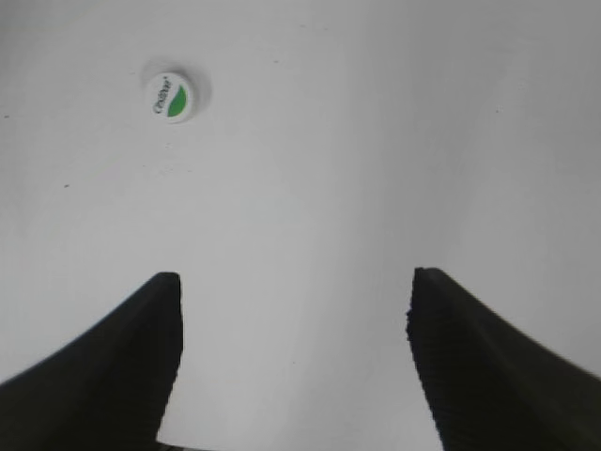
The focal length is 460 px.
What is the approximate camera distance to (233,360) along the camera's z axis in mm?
342

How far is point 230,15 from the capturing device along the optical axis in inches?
11.44

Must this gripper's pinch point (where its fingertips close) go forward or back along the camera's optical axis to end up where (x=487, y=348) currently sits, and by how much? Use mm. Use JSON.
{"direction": "back", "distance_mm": 39}

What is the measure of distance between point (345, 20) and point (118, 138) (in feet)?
0.548

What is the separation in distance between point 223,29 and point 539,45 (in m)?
0.196

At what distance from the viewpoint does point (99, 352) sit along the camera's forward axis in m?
0.081

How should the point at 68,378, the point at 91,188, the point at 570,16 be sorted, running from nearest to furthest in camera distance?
the point at 68,378 < the point at 570,16 < the point at 91,188

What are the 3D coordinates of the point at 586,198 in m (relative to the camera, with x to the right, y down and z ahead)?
(0.186, -0.006, 0.305)

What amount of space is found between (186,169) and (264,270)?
0.088 m

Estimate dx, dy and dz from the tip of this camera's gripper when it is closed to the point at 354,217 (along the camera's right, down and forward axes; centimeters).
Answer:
(3.7, -1.9, 19.4)

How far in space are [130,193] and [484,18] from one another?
25.5cm

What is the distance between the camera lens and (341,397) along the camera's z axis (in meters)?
0.344

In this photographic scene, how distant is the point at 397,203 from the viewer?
31.1cm

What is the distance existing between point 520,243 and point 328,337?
0.148 m

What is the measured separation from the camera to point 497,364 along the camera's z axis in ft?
0.252

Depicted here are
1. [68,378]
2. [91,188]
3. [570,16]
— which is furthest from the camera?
[91,188]

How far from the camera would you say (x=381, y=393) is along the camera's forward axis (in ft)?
1.119

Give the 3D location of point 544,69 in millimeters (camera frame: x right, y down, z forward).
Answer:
(150, -87, 289)

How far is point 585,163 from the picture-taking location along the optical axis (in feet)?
0.985

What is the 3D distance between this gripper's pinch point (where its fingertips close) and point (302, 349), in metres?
0.230

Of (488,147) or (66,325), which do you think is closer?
(488,147)

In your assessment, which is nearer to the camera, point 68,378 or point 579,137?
point 68,378

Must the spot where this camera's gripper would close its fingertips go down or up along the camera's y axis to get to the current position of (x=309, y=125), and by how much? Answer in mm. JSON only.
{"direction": "up", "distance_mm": 80}

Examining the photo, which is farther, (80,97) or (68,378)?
(80,97)

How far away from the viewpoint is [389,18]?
0.287m

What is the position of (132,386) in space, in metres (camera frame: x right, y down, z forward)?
(-0.033, 0.034, 0.089)

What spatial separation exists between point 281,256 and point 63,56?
19.3 cm
